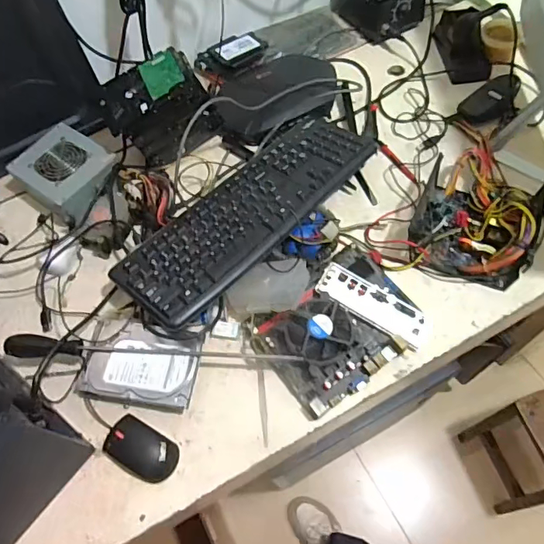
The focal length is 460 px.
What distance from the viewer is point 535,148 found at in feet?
2.648

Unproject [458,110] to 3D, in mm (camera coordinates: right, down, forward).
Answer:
(321, -278, 800)

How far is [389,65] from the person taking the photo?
86.8cm

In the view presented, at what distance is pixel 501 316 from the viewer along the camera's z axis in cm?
65.5

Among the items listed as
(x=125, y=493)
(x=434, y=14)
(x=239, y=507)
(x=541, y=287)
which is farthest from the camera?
(x=239, y=507)

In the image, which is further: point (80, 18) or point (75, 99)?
point (75, 99)

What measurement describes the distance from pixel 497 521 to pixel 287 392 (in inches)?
37.59

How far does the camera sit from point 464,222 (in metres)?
0.682

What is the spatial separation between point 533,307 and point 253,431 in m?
0.436

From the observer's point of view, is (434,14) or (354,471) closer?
(434,14)

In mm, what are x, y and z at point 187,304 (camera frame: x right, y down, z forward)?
(-108, 42, 596)

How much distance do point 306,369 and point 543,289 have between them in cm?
35.5

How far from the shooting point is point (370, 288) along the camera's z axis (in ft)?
2.166

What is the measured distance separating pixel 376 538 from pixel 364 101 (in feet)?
3.592

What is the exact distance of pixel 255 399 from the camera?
0.626m

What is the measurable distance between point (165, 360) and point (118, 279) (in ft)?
0.429

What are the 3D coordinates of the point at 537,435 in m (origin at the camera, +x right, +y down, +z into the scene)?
(0.549, 0.337, 0.961)

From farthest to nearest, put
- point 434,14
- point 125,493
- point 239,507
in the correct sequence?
point 239,507 > point 434,14 > point 125,493

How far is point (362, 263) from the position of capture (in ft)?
2.259

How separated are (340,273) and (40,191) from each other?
1.591ft

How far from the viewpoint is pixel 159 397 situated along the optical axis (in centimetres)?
59.7

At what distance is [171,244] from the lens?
656mm

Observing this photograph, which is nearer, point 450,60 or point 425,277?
point 425,277
